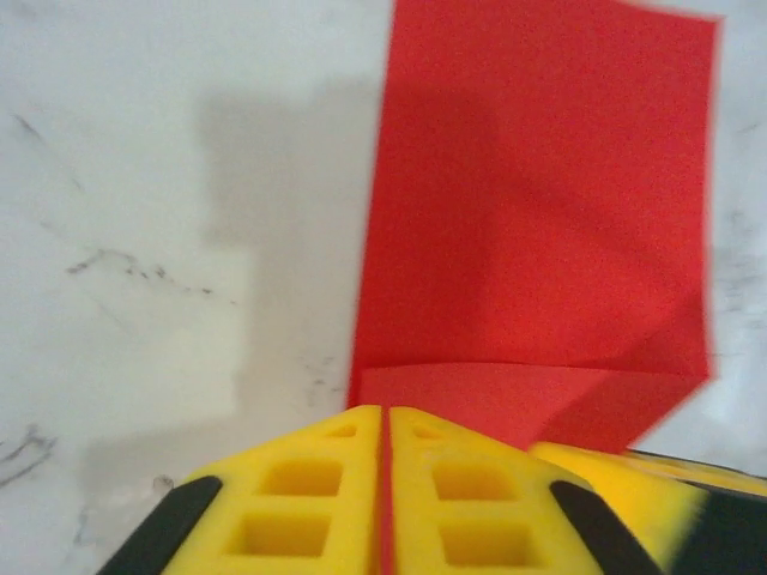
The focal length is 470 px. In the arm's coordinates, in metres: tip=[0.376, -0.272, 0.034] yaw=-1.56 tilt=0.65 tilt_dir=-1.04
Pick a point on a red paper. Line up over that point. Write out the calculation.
Red paper: at (536, 228)
Spot straight below the gripper: (338, 393)
Offset right in the image ≈ 0.066 m
Offset up in the image ≈ 0.036 m
Image right, in the arm's axes = (cos(yaw), sin(yaw)) = (cos(-1.56), sin(-1.56)) = (0.011, -1.000)
Image up, in the arm's axes = (-sin(yaw), cos(yaw)) = (1.000, 0.011)
Move = offset right × image right + offset up × image up = 0.066 × (0.011, -1.000) + 0.036 × (1.000, 0.011) = (0.037, -0.066) m
Target = tip + move = (0.376, -0.272) + (0.037, -0.066) = (0.413, -0.338) m
Distance to move = √(0.037² + (-0.066)²) = 0.076 m
Lined up already (within 0.02 m)? 0.076 ≥ 0.02, so no
